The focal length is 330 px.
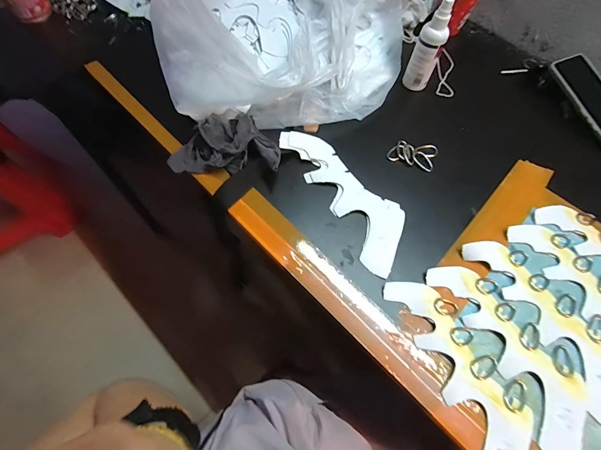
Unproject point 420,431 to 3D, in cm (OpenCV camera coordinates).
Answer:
(17.1, 29.6, 46.8)

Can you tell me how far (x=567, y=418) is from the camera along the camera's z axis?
325 mm

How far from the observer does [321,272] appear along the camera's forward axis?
0.389 meters

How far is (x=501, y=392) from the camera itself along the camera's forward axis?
33.5 centimetres

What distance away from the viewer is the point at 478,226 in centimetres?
42.3

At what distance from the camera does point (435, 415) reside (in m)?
0.323

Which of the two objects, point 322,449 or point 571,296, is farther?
point 322,449

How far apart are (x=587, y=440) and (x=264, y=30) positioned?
2.086ft

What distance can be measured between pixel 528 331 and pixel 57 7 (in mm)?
888

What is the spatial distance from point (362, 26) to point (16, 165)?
1.123m

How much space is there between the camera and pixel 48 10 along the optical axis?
1.923 ft

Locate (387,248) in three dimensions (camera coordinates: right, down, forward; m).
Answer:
(0.106, 0.029, 0.398)

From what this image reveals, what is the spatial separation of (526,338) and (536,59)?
19.60 inches

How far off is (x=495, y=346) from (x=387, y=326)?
0.116 meters

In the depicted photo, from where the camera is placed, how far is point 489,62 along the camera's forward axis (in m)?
0.566

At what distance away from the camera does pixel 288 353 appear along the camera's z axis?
0.935m

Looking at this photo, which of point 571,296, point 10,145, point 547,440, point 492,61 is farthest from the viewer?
point 10,145

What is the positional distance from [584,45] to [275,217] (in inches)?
22.83

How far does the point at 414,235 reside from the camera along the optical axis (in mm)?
409

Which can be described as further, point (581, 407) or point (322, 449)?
point (322, 449)

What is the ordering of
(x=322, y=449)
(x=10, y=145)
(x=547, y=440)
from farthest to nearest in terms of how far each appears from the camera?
(x=10, y=145) → (x=322, y=449) → (x=547, y=440)

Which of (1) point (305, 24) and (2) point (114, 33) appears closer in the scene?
(1) point (305, 24)

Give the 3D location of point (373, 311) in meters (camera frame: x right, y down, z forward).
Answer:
(0.082, 0.098, 0.368)
